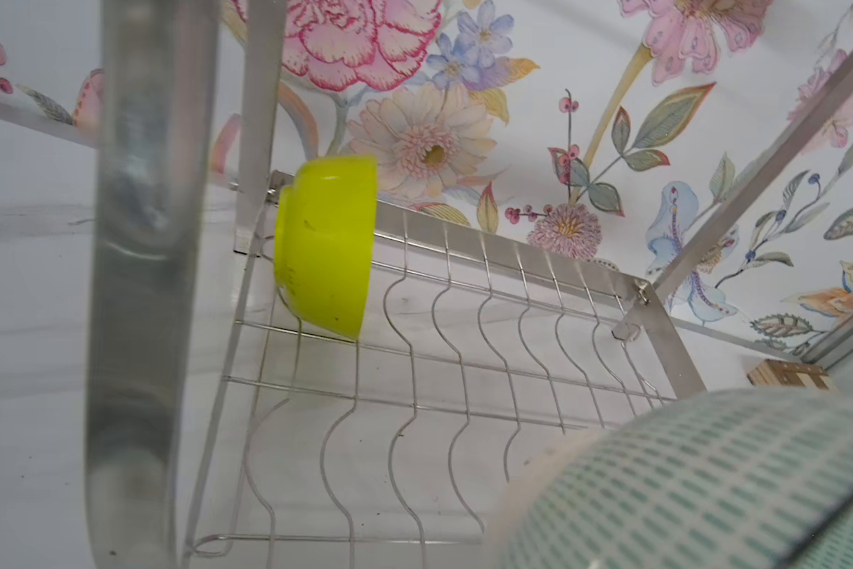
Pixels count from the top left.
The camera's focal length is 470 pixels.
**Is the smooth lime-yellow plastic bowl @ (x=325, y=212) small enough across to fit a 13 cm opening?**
Yes.

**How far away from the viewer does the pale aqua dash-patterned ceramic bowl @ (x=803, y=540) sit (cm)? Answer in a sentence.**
Judging by eye, the pale aqua dash-patterned ceramic bowl @ (x=803, y=540) is 4.8 cm from the camera.

